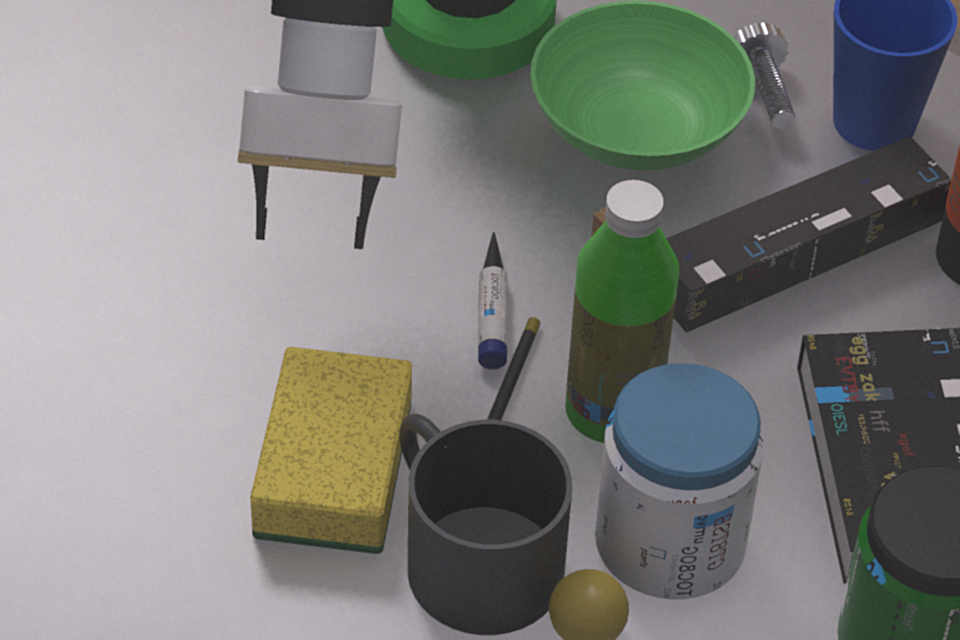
Length of the straight line joining the jar @ (x=678, y=481) and the bolt @ (x=765, y=66)? Tell me briefly. Best guess: 1.4 ft.
depth from camera for the ball @ (x=589, y=606)
Tell me briefly. It's roughly 4.6 ft from the lens.
How far back from the lens is the spot at (x=555, y=177)? Tell me briefly. The spot at (x=555, y=177) sits about 5.5 ft away.
Next: the bolt @ (x=765, y=66) or the jar @ (x=678, y=481), which is closer to the camera? Tell me briefly. The jar, it seems.
How far away from the viewer does the mug @ (x=486, y=506) sit? Tell me briefly. 4.9 ft from the camera.
How far is the spot at (x=86, y=370) from me, looking through this camera? Tell me briefly. It's about 5.1 ft away.
What depth does the camera see the spot at (x=244, y=224) at? Tell me briefly. 5.4 ft, roughly.
